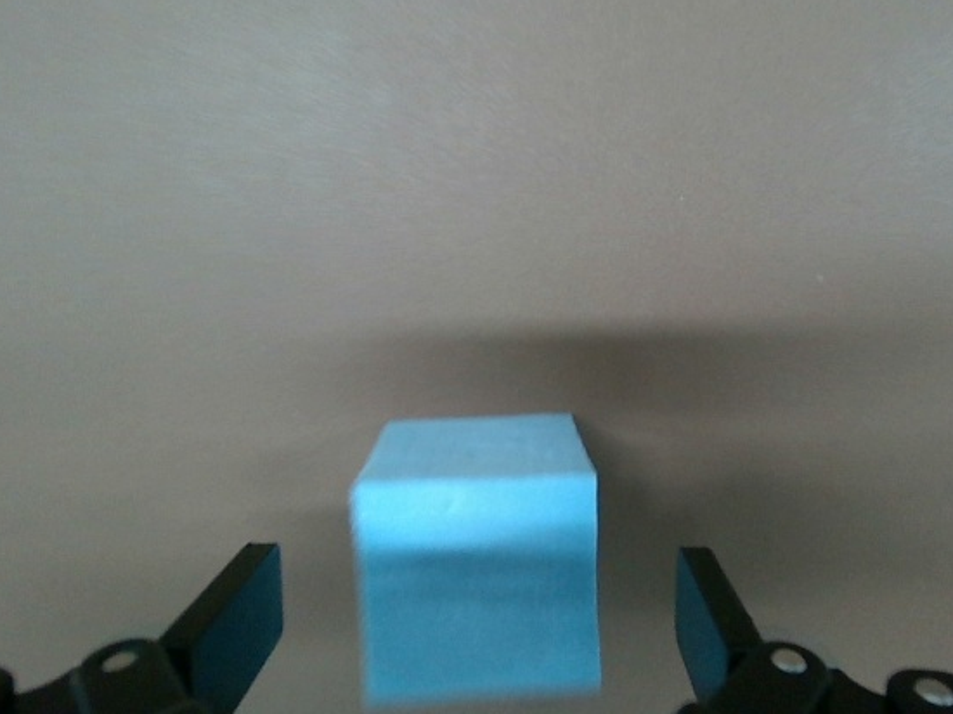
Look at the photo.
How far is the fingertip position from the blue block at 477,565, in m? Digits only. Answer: 0.017
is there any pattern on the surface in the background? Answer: no, it's a plain greyish-brown surface with just some soft shadows and a couple of tiny pale specks.
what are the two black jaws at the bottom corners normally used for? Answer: gripping and picking things up
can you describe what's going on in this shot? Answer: a light blue block sits on a plain greyish-brown surface, between the two open black fingers of a gripper. the fingers aren't touching it, and soft shadows fall behind the block and to its right.
